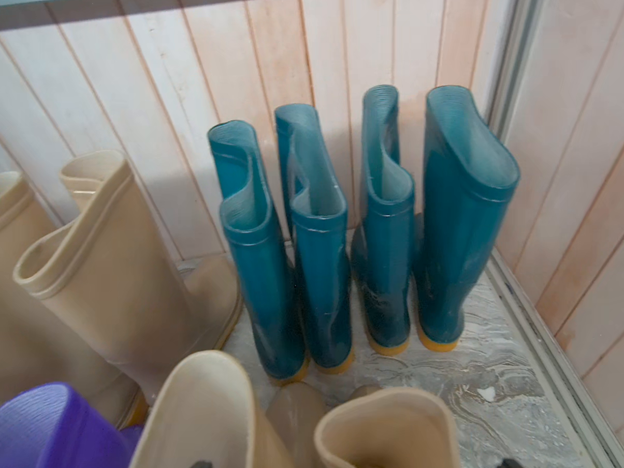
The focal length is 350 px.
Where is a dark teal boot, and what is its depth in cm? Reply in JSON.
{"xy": [250, 225], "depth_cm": 26.6}
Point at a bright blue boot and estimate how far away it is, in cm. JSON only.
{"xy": [385, 234], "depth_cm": 28.3}
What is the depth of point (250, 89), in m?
0.481
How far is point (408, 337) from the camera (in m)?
0.464
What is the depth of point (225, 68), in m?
0.458
